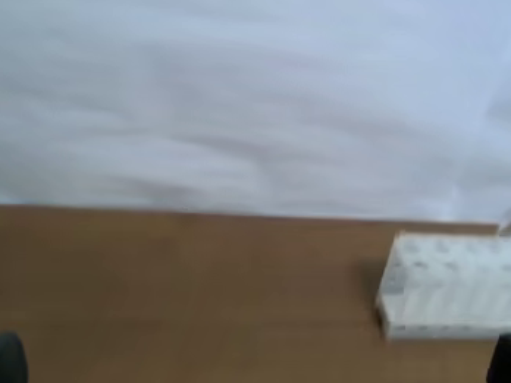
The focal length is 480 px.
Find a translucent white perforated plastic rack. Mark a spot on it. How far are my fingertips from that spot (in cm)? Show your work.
Where the fingertips would meet: pixel (256, 363), depth ~ 9.7 cm
Translucent white perforated plastic rack: pixel (472, 286), depth ~ 43.9 cm
Ahead = object depth - fingertip depth = 43.9 - 9.7 = 34.2 cm
Right of the fingertips ~ 20.0 cm
Down from the fingertips ~ 5.6 cm
Straight-line distance = sqrt(ahead**2 + right**2 + down**2) = sqrt(34.2**2 + 20.0**2 + 5.6**2) = 40.0 cm
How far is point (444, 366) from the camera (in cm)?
44.9
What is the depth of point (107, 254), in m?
0.546
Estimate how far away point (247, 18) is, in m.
0.483
